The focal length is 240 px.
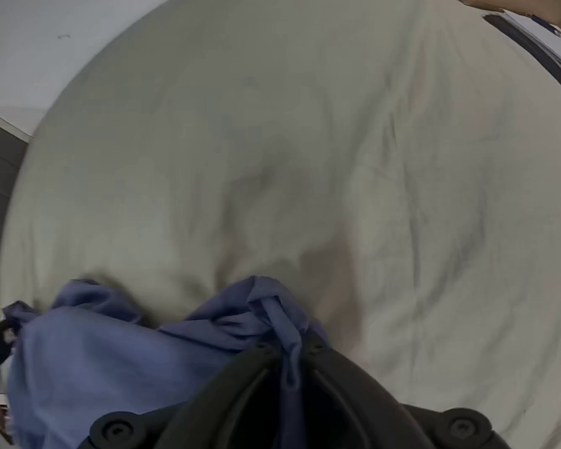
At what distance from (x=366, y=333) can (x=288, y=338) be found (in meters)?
0.037

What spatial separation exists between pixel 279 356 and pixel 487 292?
10.5cm

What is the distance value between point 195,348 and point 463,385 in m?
0.145

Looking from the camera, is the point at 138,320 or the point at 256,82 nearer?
the point at 138,320

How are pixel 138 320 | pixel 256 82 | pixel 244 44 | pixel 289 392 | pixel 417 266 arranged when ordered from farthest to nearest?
1. pixel 244 44
2. pixel 256 82
3. pixel 138 320
4. pixel 417 266
5. pixel 289 392

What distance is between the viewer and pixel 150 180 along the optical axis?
170mm

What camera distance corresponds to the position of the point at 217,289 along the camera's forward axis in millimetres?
128

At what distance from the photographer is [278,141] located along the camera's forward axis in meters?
0.143

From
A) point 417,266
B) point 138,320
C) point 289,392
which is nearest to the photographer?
point 289,392

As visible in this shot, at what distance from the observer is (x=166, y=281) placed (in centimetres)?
13.9

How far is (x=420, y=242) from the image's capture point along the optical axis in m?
0.103

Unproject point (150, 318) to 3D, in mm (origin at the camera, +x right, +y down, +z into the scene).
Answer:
(-89, 62, 138)

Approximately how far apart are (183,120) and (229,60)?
0.249 ft

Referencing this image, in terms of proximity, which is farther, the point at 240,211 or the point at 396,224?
the point at 240,211

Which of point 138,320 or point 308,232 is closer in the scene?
point 308,232

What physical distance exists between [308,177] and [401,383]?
11.8 cm

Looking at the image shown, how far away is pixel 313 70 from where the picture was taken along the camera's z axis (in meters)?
0.155

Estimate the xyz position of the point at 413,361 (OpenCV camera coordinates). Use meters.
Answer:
(0.062, 0.064, 0.089)

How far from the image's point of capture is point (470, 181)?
0.102m

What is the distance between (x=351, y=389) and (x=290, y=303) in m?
0.055

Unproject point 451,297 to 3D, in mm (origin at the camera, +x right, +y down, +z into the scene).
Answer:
(82, 34, 91)

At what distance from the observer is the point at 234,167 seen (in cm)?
14.6

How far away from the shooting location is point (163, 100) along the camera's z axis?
20.4 cm
